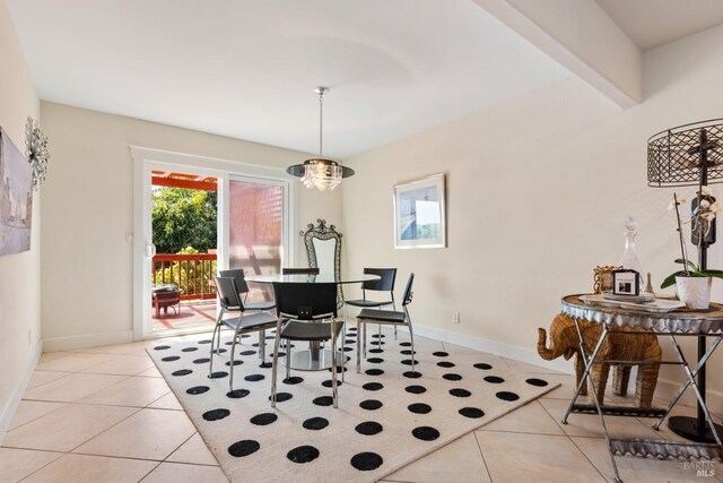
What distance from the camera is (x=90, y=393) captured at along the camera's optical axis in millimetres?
2461

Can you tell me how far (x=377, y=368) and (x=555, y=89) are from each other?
2.75m

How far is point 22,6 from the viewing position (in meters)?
2.04

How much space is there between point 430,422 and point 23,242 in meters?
2.81

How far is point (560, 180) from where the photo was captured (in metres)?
2.90

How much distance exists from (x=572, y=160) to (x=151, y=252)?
13.8ft

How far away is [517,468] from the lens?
5.34ft

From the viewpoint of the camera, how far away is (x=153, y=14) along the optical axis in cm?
209

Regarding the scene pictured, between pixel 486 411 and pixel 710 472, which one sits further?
pixel 486 411

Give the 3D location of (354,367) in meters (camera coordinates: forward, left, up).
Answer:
(2.97, 0.06, -1.06)

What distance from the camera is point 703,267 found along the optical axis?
1.82 meters

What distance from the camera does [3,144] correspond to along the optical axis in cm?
174

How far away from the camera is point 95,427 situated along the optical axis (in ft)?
6.57

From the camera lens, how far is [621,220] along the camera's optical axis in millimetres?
2543

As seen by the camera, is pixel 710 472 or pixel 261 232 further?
pixel 261 232

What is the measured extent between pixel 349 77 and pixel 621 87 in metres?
1.91

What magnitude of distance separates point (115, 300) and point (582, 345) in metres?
4.20

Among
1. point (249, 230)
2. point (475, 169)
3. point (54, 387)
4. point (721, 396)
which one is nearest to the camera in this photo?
point (721, 396)

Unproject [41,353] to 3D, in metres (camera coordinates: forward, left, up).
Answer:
(3.26, 2.96, -1.04)

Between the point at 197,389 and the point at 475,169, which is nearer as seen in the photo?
the point at 197,389

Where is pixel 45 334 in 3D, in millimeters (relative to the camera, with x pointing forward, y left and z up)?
(3352, 3006, -882)

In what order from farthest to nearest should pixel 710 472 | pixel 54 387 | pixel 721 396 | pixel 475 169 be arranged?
pixel 475 169 > pixel 54 387 > pixel 721 396 > pixel 710 472

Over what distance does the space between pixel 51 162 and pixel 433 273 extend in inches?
157
